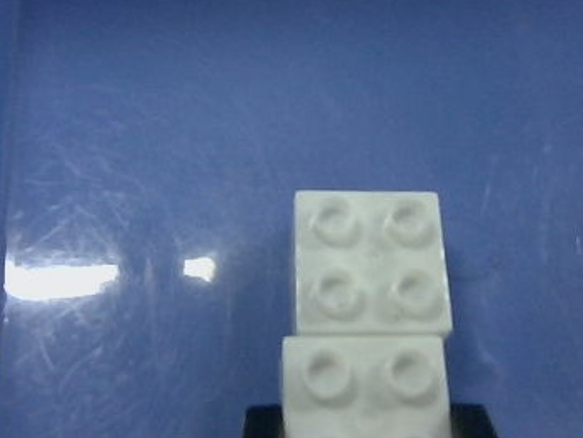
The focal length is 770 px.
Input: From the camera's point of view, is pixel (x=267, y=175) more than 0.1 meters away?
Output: Yes.
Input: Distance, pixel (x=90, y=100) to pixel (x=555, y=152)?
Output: 0.122 meters.
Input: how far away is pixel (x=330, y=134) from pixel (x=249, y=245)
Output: 0.038 meters.
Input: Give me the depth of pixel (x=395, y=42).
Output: 0.214 meters.
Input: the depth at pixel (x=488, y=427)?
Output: 0.147 meters.
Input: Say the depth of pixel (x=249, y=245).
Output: 0.186 meters.
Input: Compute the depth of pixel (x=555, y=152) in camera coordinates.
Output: 0.200 meters.
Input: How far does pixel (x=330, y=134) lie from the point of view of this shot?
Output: 0.200 meters.
